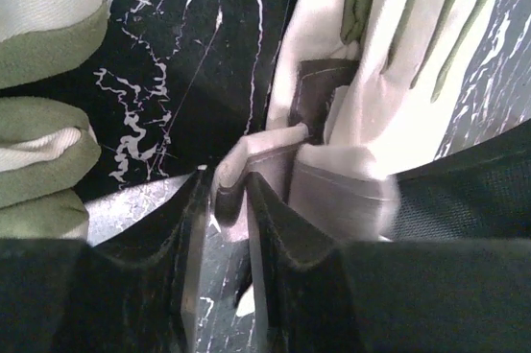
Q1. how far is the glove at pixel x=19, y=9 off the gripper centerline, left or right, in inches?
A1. left 1.7

